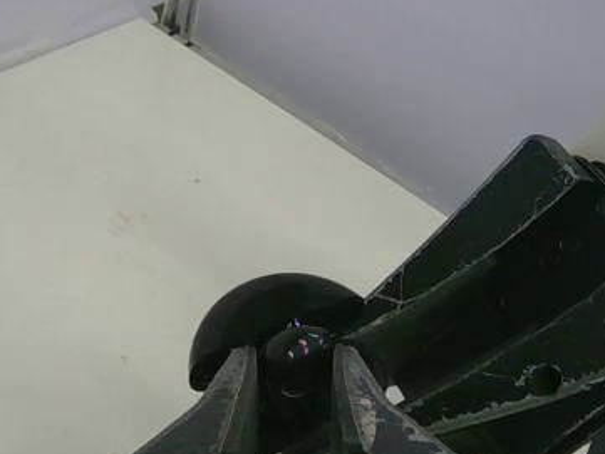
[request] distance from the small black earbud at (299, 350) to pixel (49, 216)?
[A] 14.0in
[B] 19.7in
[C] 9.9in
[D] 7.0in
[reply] [B]
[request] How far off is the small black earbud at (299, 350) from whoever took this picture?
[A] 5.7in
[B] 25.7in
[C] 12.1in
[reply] [A]
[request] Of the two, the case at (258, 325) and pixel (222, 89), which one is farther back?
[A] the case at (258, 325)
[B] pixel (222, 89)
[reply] [B]
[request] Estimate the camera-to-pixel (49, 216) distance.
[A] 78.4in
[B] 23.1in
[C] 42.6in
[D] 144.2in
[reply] [B]
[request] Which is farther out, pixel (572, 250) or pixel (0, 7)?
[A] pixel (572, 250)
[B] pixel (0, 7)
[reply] [B]
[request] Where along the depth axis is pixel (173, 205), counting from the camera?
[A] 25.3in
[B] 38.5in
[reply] [A]
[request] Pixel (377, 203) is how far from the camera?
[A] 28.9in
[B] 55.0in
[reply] [A]
